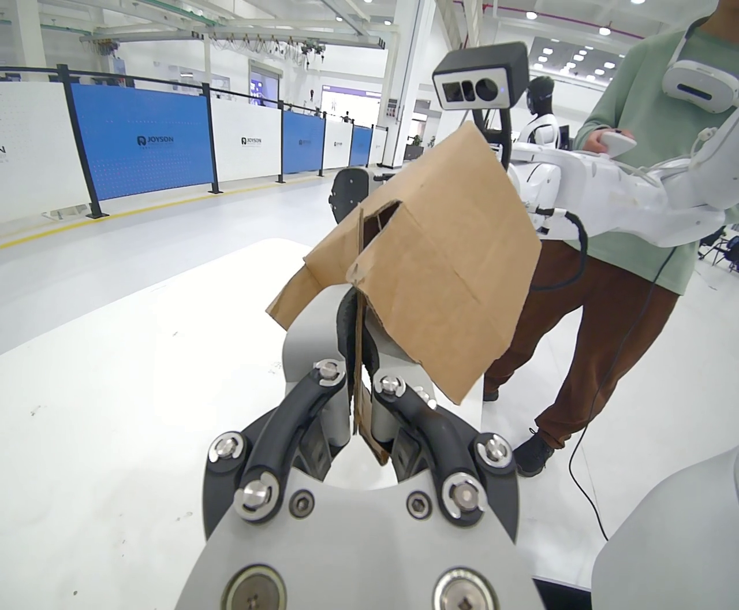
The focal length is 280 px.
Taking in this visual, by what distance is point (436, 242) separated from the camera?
102mm

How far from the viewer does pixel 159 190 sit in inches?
107.63

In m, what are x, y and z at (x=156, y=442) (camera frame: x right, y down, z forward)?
(-0.210, 0.136, 0.276)

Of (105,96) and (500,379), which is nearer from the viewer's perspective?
(500,379)

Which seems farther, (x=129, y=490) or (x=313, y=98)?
(x=313, y=98)

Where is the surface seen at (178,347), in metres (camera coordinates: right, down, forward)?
(-0.258, 0.051, 0.387)

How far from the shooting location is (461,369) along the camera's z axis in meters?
0.111

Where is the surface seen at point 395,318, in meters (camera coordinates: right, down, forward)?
(0.013, 0.002, 0.098)

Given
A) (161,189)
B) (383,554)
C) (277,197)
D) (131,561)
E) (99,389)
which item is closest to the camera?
(383,554)

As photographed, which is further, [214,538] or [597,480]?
[597,480]

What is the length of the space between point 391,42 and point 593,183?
6252mm

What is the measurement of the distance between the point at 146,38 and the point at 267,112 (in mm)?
2583

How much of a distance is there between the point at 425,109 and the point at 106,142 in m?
6.232

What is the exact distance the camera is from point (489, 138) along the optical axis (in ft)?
0.833

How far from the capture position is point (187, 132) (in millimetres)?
2768

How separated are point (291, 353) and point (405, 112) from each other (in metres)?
6.685

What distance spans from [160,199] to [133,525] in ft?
11.519

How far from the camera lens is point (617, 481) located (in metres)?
1.032

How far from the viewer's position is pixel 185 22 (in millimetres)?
4023

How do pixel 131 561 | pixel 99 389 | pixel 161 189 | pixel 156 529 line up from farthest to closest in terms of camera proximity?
pixel 161 189
pixel 99 389
pixel 156 529
pixel 131 561

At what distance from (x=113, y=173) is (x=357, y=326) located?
3380 millimetres

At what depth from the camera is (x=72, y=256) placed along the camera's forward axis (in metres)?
1.701

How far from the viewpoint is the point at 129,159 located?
2.403 meters
